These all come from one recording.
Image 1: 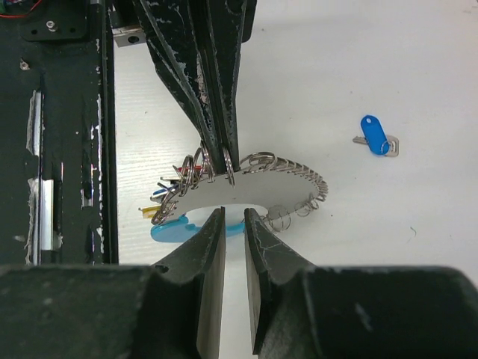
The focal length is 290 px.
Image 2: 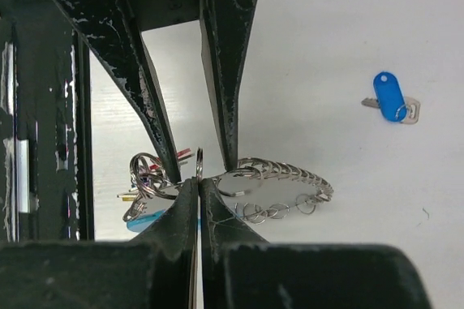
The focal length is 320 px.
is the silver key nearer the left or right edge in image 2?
right
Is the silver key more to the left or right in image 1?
right
